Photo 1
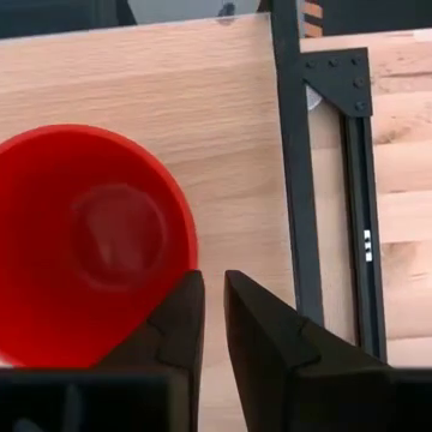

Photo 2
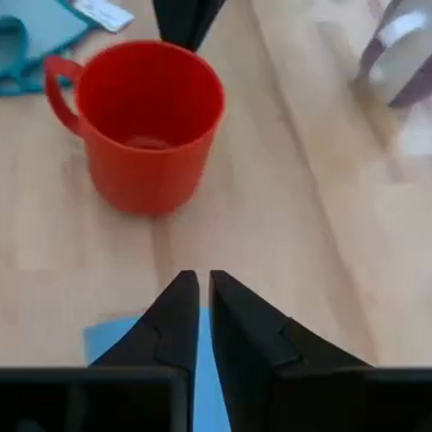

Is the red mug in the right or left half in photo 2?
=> left
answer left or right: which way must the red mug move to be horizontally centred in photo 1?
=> right
